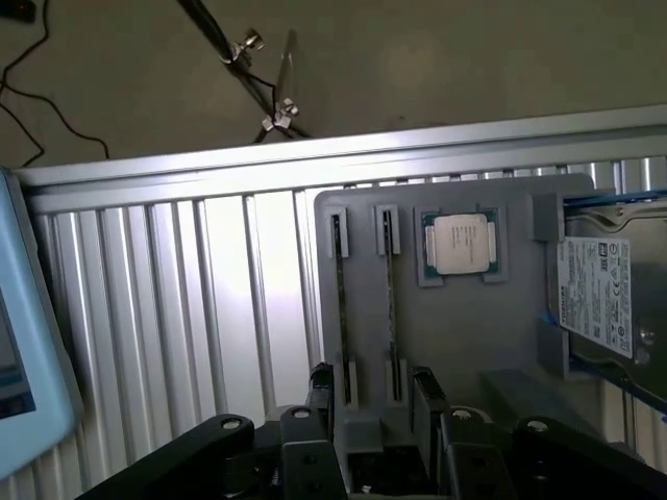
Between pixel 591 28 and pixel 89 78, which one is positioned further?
pixel 89 78

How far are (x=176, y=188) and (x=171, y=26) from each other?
3.859ft

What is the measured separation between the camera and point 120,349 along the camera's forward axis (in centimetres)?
32.6

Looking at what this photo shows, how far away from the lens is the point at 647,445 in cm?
31.5

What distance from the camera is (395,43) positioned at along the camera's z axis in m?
1.180

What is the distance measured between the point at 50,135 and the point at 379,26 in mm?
1053

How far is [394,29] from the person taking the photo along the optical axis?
1.179 meters

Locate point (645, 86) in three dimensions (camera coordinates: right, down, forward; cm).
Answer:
(88.8, -47.7, 115.3)

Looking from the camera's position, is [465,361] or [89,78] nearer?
[465,361]

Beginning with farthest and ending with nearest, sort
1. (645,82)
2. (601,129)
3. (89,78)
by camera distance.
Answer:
1. (89,78)
2. (645,82)
3. (601,129)

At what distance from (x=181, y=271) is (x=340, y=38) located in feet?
3.558

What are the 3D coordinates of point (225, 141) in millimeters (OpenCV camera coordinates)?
(-324, -343, 1237)

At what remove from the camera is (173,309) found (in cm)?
32.3

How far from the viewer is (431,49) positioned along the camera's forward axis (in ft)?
3.866

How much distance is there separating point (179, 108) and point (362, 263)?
1146 mm

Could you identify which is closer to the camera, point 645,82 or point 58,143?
point 645,82

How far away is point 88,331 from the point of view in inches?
12.81

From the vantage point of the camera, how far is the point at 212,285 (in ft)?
1.056

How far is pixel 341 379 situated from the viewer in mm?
296

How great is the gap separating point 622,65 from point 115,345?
4.710 ft

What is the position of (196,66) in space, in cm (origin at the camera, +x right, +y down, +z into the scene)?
(-41.3, -57.1, 123.2)

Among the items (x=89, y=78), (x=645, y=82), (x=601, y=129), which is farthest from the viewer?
(x=89, y=78)

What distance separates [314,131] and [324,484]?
46.92 inches
